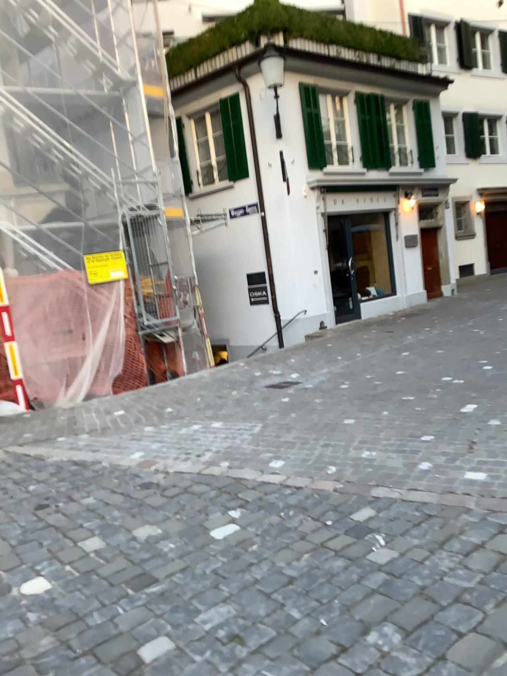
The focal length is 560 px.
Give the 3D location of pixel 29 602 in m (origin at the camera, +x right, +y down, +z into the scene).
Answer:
(-1.06, 1.29, 2.65)

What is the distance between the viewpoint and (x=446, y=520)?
2.92 m

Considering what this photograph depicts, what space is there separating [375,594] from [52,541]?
1.96 m

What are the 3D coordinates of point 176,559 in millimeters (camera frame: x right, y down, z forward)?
(-392, 1192, 2898)

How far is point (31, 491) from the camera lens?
422 centimetres

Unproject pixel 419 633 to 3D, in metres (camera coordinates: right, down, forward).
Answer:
(0.62, 1.12, 2.06)

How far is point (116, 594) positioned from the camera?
263 cm

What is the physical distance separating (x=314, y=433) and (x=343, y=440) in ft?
1.26

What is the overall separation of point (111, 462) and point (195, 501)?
1363 millimetres

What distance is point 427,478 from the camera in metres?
3.49

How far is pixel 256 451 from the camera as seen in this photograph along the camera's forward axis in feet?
14.9

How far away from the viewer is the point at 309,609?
7.53 ft

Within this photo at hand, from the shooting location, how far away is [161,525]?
3.35 meters

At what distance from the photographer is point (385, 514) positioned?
10.1 ft

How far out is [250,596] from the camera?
245cm
